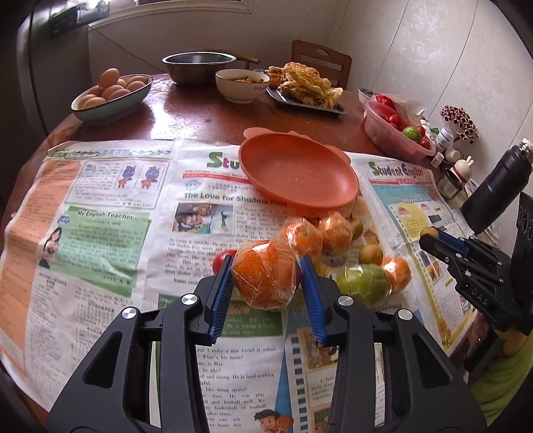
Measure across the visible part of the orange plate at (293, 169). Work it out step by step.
Actual size: about 15.5 cm
Opposite edges: (239, 148), (357, 193)
Apparent size = sqrt((357 - 239)^2 + (193 - 148)^2) = 126 px
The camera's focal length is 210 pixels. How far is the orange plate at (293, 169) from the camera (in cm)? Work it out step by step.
Distance = focal length * actual size / apparent size = 210 * 15.5 / 126 = 25.8 cm
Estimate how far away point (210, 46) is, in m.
0.840
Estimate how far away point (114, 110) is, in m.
0.252
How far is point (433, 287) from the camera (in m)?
0.204
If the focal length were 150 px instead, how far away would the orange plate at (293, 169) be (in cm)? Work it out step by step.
Distance = focal length * actual size / apparent size = 150 * 15.5 / 126 = 18.5 cm
